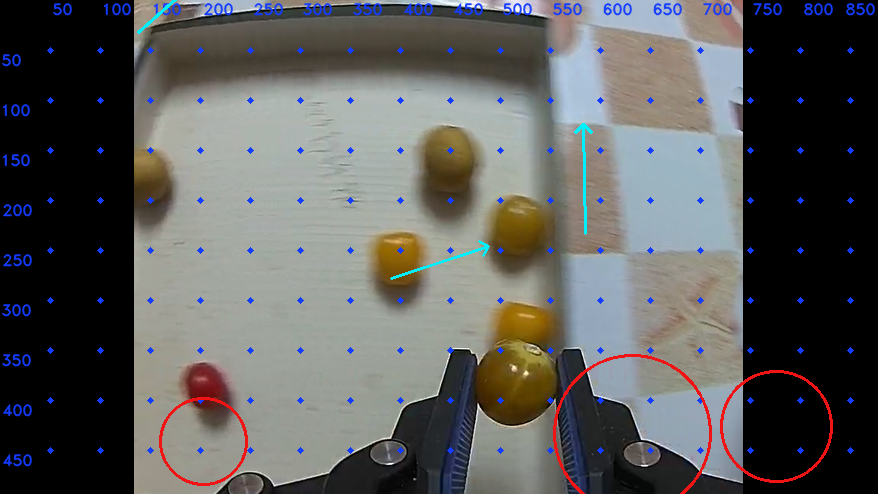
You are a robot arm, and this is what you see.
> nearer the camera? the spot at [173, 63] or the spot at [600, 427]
the spot at [600, 427]
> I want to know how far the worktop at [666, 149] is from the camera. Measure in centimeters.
21.5 cm
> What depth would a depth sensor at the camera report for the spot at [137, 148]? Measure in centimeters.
20.5 cm
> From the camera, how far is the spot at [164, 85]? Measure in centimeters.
22.0 cm
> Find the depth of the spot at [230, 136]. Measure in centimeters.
21.3 cm
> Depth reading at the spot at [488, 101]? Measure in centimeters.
21.8 cm
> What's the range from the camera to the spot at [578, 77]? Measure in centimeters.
22.6 cm
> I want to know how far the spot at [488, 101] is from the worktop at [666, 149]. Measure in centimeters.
9.4 cm
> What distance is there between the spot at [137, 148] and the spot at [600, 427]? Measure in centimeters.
24.1 cm
